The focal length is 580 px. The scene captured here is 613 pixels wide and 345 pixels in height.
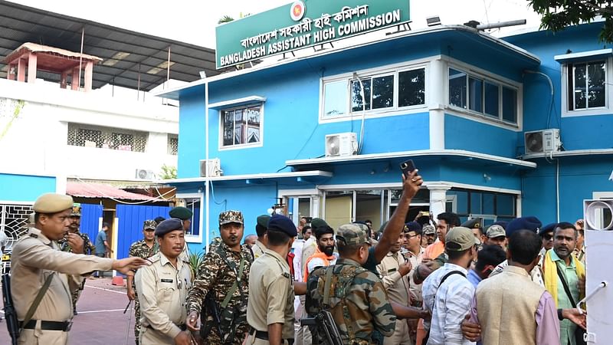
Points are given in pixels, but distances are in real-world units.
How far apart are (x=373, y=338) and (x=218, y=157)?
1471 centimetres

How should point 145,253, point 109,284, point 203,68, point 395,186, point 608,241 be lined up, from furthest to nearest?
point 203,68, point 109,284, point 395,186, point 145,253, point 608,241

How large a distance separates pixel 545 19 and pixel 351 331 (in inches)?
282

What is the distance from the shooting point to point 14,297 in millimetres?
4219

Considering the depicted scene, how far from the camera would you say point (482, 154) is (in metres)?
13.0

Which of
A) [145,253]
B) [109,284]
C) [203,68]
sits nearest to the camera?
[145,253]

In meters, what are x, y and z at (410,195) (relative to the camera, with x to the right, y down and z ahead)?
(0.76, 0.17, 4.26)

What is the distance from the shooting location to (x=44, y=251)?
404cm

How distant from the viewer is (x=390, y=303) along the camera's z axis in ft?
13.1

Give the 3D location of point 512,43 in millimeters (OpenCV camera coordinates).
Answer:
(5345, -3354, 15094)

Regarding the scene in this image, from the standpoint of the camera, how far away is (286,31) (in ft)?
53.4

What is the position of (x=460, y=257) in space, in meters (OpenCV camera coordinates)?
(1.16, 0.65, 4.39)

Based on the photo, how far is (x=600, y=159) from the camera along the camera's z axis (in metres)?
13.5

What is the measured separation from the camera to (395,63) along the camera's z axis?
13820mm

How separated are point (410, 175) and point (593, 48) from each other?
1179 centimetres

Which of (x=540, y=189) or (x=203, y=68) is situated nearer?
(x=540, y=189)

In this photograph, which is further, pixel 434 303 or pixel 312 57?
pixel 312 57

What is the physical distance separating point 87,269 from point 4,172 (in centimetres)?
1487

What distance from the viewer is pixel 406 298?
231 inches

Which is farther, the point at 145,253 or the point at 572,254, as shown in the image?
the point at 145,253

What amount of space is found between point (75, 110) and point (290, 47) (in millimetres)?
13840

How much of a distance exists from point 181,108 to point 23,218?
6048 millimetres

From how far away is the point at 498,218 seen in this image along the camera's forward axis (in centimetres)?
1434
